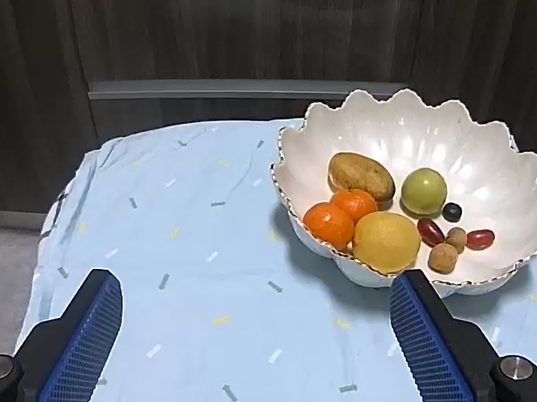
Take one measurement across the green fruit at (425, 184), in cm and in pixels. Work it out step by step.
Physical span ≈ 4.8 cm
Opposite edges: (418, 215), (430, 168)
Apparent span = √((430 - 418)² + (215 - 168)²) = 49 px
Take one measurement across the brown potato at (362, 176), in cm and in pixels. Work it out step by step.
Physical span ≈ 7.1 cm
Opposite edges: (328, 165), (395, 188)
Apparent span = √((395 - 328)² + (188 - 165)²) = 71 px
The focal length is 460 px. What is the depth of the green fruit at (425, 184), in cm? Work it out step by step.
Depth = focal length × physical span / apparent span = 460 × 4.8 / 49 = 45.1 cm
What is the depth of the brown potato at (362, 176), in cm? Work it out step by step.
Depth = focal length × physical span / apparent span = 460 × 7.1 / 71 = 46.0 cm
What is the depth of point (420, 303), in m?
0.098
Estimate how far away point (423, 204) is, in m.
0.436
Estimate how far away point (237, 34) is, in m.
0.738
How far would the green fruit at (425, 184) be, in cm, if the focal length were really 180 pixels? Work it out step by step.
Depth = focal length × physical span / apparent span = 180 × 4.8 / 49 = 17.6 cm
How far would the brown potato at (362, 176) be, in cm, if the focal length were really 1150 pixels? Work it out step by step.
Depth = focal length × physical span / apparent span = 1150 × 7.1 / 71 = 115.0 cm
